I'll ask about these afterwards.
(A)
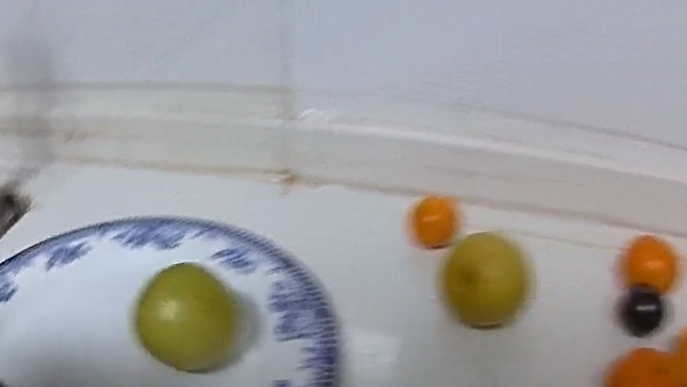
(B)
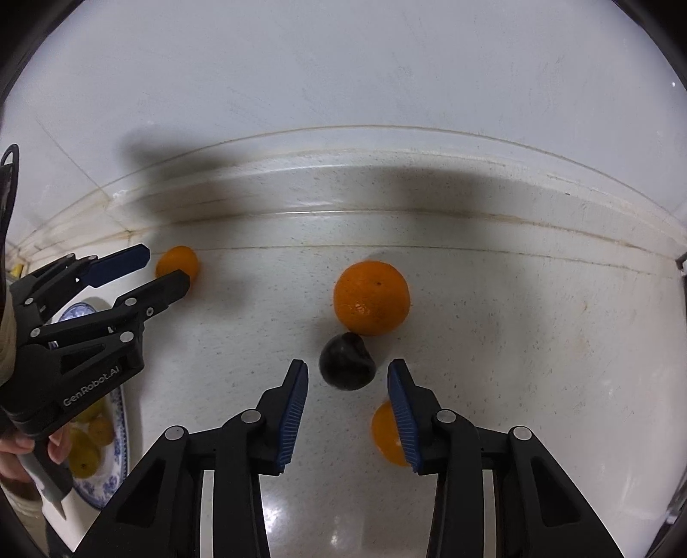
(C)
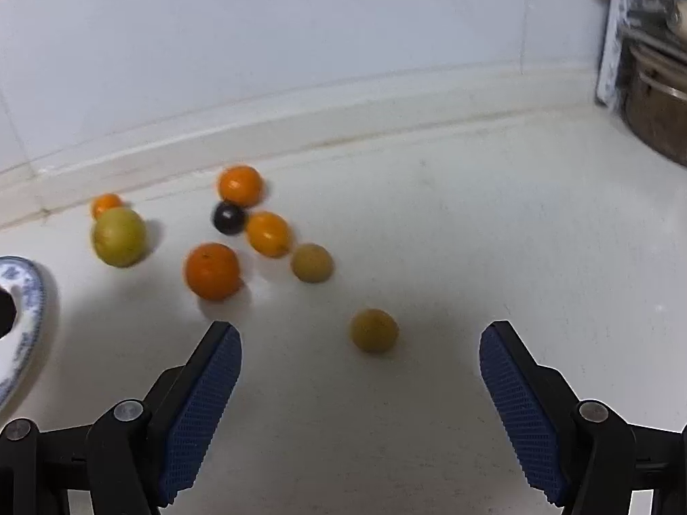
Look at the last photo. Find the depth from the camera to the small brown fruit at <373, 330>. 233 millimeters
